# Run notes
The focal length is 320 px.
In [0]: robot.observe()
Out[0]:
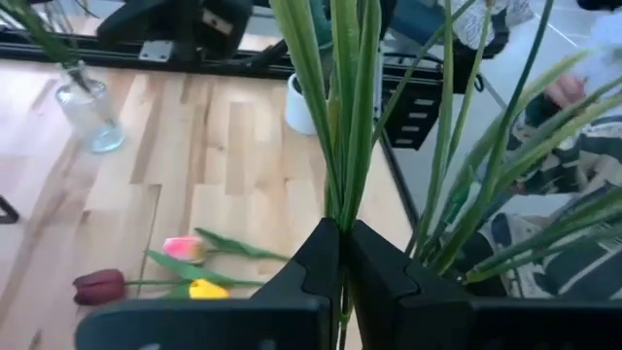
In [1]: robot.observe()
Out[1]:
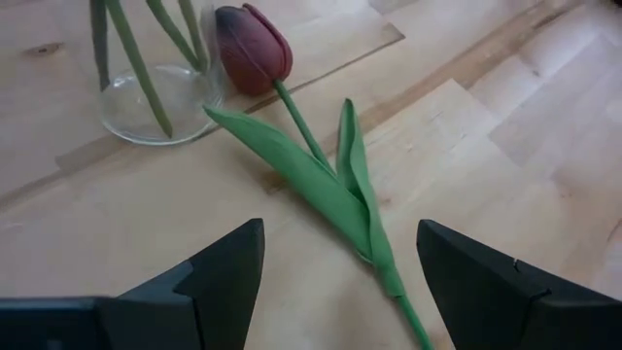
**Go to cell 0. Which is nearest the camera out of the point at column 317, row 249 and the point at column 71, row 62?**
Between the point at column 317, row 249 and the point at column 71, row 62, the one more in the foreground is the point at column 317, row 249.

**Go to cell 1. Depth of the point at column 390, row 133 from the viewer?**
The estimated depth of the point at column 390, row 133 from the camera is 18.6 centimetres.

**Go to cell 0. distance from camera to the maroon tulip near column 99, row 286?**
Seen from the camera, the maroon tulip near column 99, row 286 lies at a depth of 33.9 centimetres.

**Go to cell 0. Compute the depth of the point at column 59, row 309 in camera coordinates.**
The point at column 59, row 309 sits 34.2 centimetres from the camera.

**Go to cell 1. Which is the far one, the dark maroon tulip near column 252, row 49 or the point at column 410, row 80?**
Comparing how far the dark maroon tulip near column 252, row 49 and the point at column 410, row 80 are from the camera, the farther is the point at column 410, row 80.

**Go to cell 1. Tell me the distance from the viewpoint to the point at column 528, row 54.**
The distance between the lens and the point at column 528, row 54 is 26.0 centimetres.

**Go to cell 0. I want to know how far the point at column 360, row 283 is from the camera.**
The point at column 360, row 283 appears at a camera distance of 8.2 centimetres.

